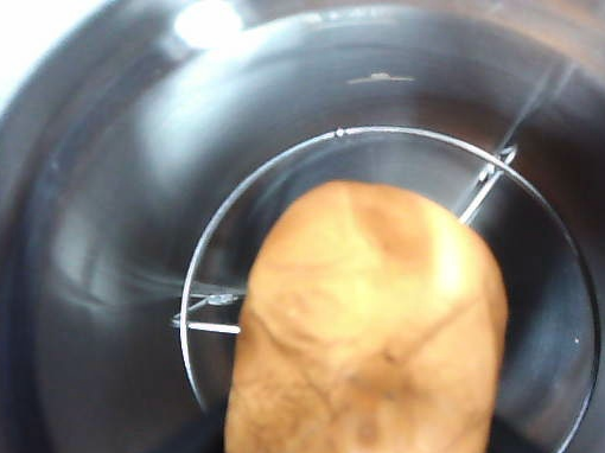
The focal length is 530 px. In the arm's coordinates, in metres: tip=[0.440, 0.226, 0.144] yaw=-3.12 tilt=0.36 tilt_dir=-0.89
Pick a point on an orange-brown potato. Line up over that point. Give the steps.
Orange-brown potato: pixel (370, 391)
Where the gripper would land: (347, 411)
Error right in the image ≈ 0.010 m
Error up in the image ≈ 0.015 m
Image right, in the arm's axes = (cos(yaw), sin(yaw)) = (cos(-3.12), sin(-3.12)) = (-1.000, -0.022)
Image up, in the arm's axes = (-sin(yaw), cos(yaw)) = (0.022, -1.000)
Move = error right * image right + error up * image up = 0.010 * (-1.000, -0.022) + 0.015 * (0.022, -1.000) = (-0.010, -0.015) m
Goal = tip + move = (0.440, 0.226) + (-0.010, -0.015) = (0.430, 0.211) m
Length of the move = sqrt((-0.010)^2 + (-0.015)^2) = 0.018 m
Lined up before the move (within 0.02 m)? 0.018 < 0.02, so yes
